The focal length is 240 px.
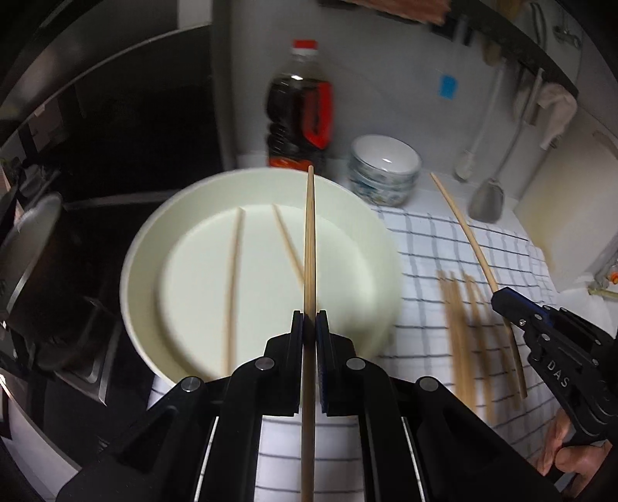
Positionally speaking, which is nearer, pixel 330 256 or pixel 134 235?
pixel 330 256

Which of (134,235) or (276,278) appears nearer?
(276,278)

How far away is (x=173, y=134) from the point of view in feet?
0.962

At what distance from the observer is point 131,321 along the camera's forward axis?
0.162 metres

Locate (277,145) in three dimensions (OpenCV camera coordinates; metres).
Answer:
(-0.045, -0.161, 0.310)

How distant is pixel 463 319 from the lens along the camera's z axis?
27.3cm

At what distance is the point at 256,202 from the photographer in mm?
333

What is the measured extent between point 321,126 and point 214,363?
31.2 centimetres

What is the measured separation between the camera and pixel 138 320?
0.584ft

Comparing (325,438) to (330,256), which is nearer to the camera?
(325,438)

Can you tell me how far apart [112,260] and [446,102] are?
63.8 centimetres

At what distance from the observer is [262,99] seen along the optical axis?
0.336m

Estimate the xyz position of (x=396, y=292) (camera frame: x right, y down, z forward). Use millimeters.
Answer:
(83, 32, 212)

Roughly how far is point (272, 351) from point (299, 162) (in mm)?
286

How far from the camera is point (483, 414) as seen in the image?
0.619ft

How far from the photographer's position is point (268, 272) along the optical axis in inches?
10.72

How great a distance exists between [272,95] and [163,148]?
20.5 cm
